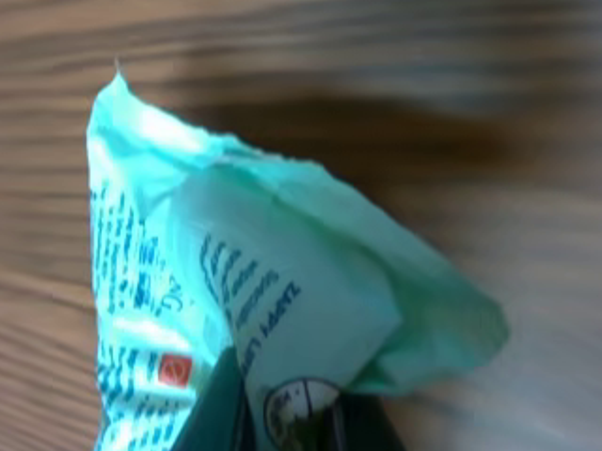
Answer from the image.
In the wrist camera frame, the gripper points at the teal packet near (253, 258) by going up.
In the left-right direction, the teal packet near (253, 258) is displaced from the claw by five millimetres left.
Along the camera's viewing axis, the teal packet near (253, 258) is eighty-nine millimetres out.
